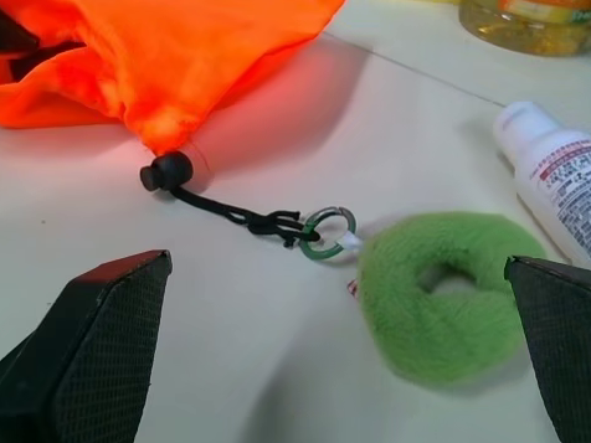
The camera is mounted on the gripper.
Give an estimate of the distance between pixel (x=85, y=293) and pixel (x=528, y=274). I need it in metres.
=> 0.078 metres
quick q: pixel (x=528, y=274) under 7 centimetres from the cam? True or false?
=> false
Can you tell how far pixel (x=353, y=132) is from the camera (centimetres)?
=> 24.6 centimetres
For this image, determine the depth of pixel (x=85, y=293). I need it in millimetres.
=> 71 millimetres
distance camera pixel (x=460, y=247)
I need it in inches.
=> 6.6 inches
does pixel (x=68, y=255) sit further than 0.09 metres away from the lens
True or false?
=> true
